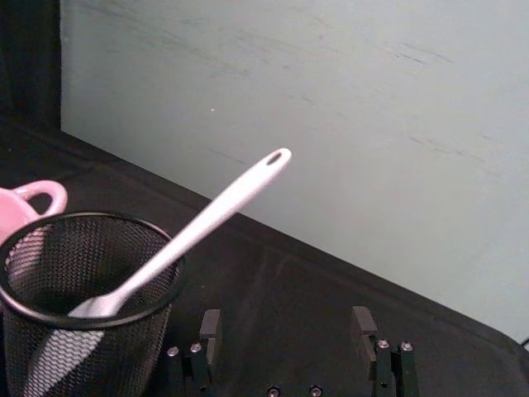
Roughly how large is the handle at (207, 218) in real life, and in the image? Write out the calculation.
Physical span ≈ 12.9 cm
Opposite edges: (117, 295), (289, 151)
Span in pixels = √((289 − 117)² + (295 − 151)²) = 224 px
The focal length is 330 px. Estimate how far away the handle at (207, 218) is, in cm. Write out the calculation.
Distance from the camera = focal length × physical span / span in pixels = 330 × 12.9 / 224 = 19.0 cm
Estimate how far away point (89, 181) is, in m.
0.403
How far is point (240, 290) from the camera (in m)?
0.333
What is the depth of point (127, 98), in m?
0.791
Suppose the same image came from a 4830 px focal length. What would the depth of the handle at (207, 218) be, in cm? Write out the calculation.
Distance from the camera = focal length × physical span / span in pixels = 4830 × 12.9 / 224 = 278.2 cm
